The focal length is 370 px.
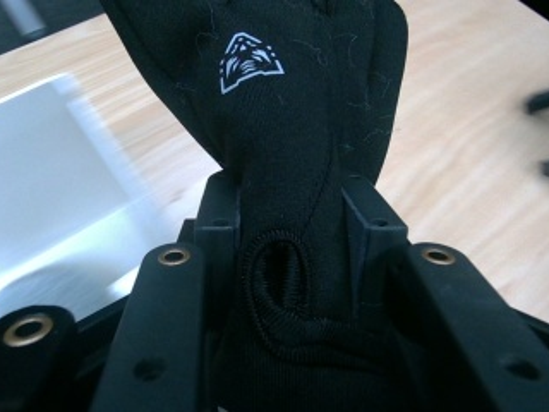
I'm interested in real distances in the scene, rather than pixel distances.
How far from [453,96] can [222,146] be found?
38.8 centimetres

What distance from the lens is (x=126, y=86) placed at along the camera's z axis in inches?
14.65

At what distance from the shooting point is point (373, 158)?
127mm

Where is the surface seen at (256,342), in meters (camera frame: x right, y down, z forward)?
(-0.004, 0.031, 0.083)

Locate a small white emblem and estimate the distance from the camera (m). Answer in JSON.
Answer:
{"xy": [249, 62], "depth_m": 0.102}

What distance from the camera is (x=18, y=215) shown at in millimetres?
241

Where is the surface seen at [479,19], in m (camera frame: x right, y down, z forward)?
(0.261, -0.237, 0.482)

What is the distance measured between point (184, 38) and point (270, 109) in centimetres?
3.6

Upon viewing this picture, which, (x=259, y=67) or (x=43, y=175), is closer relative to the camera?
(x=259, y=67)

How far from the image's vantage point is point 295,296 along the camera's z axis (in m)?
0.087

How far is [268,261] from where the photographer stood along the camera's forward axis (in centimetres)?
8.9

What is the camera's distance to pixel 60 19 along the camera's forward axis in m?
1.326

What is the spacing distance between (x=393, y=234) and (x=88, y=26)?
0.446 m

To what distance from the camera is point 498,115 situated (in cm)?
41.2

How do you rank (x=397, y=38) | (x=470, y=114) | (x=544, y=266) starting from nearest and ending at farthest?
(x=397, y=38) → (x=544, y=266) → (x=470, y=114)

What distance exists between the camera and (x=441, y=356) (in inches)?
2.34

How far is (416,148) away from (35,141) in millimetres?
328

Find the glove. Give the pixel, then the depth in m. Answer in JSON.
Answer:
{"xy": [299, 129], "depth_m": 0.098}

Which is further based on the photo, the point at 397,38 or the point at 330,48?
the point at 397,38
